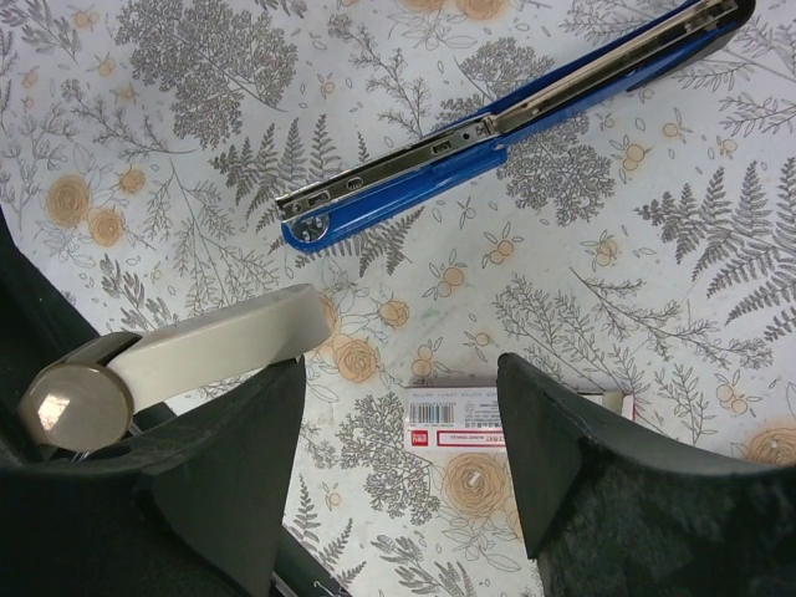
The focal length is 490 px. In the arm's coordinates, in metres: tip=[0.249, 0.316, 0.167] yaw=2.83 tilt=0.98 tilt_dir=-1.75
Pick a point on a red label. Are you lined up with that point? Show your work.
Red label: pixel (418, 435)
Going straight down, the gripper lands at: (451, 358)
Error right in the picture ≈ -0.019 m
Error up in the picture ≈ -0.046 m
Picture right, in the arm's axes = (cos(yaw), sin(yaw)) = (cos(2.83), sin(2.83)) = (-0.952, 0.307)
Picture up, in the arm's axes = (-sin(yaw), cos(yaw)) = (-0.307, -0.952)
Move = error right × picture right + error up × picture up = -0.019 × (-0.952, 0.307) + (-0.046) × (-0.307, -0.952) = (0.032, 0.038) m
New position = tip + move = (0.249, 0.316) + (0.032, 0.038) = (0.281, 0.354) m
Length of the move = √(0.032² + 0.038²) = 0.050 m
Lined up (within 0.02 m)? 0.050 ≥ 0.02, so no
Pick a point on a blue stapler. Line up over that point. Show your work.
Blue stapler: pixel (325, 212)
Going straight down, the gripper lands at: (451, 358)
Error right in the picture ≈ -0.072 m
Error up in the picture ≈ 0.088 m
Picture right, in the arm's axes = (cos(yaw), sin(yaw)) = (cos(2.83), sin(2.83)) = (-0.952, 0.307)
Picture up, in the arm's axes = (-sin(yaw), cos(yaw)) = (-0.307, -0.952)
Move = error right × picture right + error up × picture up = -0.072 × (-0.952, 0.307) + 0.088 × (-0.307, -0.952) = (0.042, -0.106) m
New position = tip + move = (0.249, 0.316) + (0.042, -0.106) = (0.291, 0.210) m
Length of the move = √(0.042² + (-0.106)²) = 0.114 m
Lined up to begin with (within 0.02 m)? 0.114 ≥ 0.02, so no
